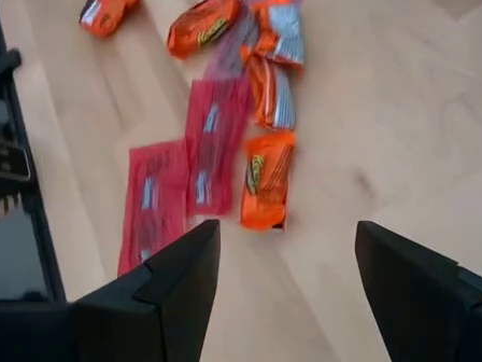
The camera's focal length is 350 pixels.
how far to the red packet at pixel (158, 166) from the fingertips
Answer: about 20.2 cm
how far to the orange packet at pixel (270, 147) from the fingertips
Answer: about 14.1 cm
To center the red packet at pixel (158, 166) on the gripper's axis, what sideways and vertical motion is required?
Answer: left by 9.1 cm; down by 4.2 cm
